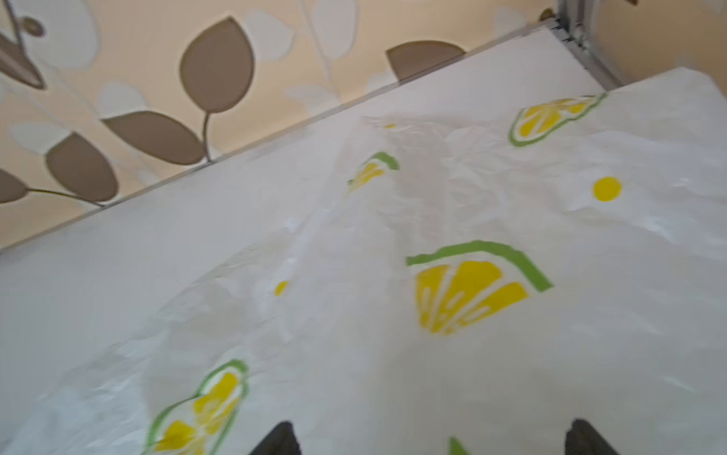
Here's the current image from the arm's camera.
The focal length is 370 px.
Question: How far from the camera would you say the surface at [545, 208] is?
Answer: 15.9 centimeters

Question: Compared to the surface at [653, 169], how much farther from the lens is the surface at [205, 43]?
Answer: 29.8 centimeters

Question: Figure out the depth difference between the surface at [129, 161] and the closer surface at [77, 347]
Answer: 11.4 centimeters

